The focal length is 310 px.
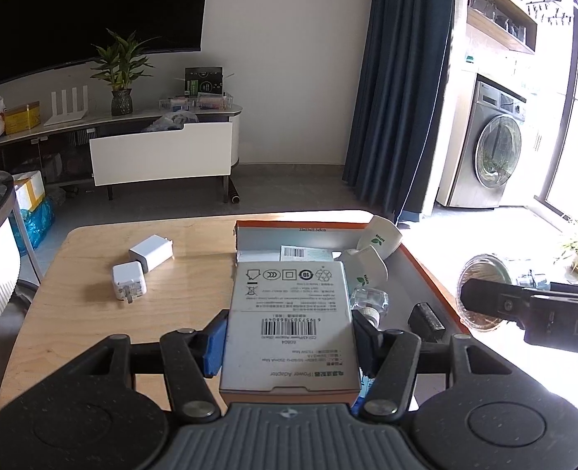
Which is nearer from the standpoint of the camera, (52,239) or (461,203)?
(52,239)

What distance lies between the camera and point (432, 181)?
4.446 feet

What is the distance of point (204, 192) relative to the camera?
152.6cm

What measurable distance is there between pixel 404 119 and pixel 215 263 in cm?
117.7

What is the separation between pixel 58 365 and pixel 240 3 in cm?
165.3

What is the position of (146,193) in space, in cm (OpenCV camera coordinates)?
(-74.0, -22.2, 147.2)

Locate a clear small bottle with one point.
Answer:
(369, 300)

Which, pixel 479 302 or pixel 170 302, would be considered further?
pixel 170 302

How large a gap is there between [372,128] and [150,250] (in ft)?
4.411

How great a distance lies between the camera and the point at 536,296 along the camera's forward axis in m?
0.092

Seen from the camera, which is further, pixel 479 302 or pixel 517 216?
pixel 517 216

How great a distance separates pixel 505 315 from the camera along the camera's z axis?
4.64 inches

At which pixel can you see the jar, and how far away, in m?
(475, 269), 0.154 m

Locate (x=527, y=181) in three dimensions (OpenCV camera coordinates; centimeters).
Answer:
(184.4, -43.7, 184.4)

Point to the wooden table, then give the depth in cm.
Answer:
(86, 278), 35.3 cm

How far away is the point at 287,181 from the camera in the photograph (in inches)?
68.94

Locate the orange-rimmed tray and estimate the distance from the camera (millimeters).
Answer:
(402, 282), 399 millimeters

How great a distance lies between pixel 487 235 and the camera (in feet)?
4.928

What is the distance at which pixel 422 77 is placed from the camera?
1107 millimetres

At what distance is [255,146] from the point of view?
5.554 feet

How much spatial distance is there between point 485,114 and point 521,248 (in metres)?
0.804

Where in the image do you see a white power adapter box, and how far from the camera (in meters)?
(292, 319), 0.131 meters
